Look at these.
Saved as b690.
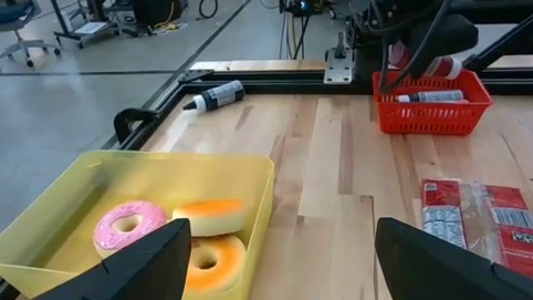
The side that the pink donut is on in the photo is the left.
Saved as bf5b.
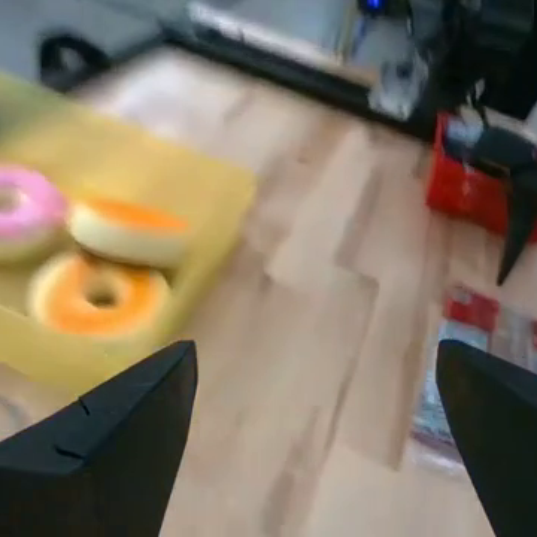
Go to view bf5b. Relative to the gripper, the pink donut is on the left.
